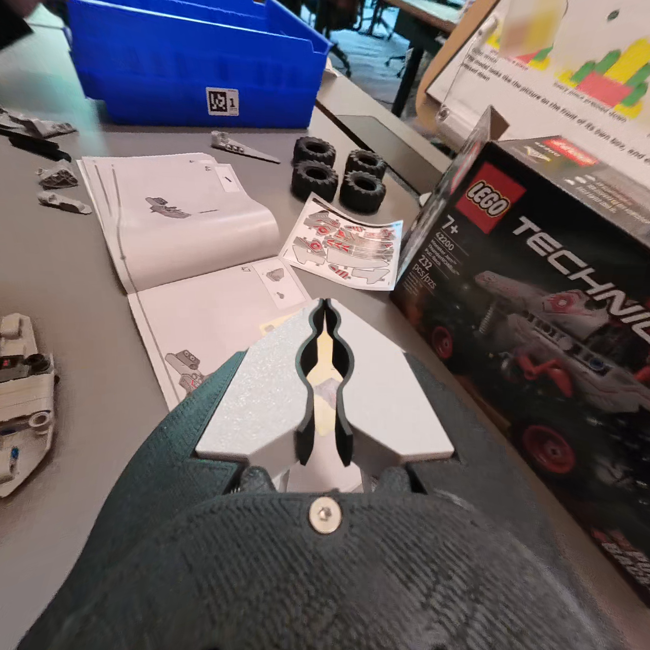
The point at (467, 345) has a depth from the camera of 20.9 centimeters.
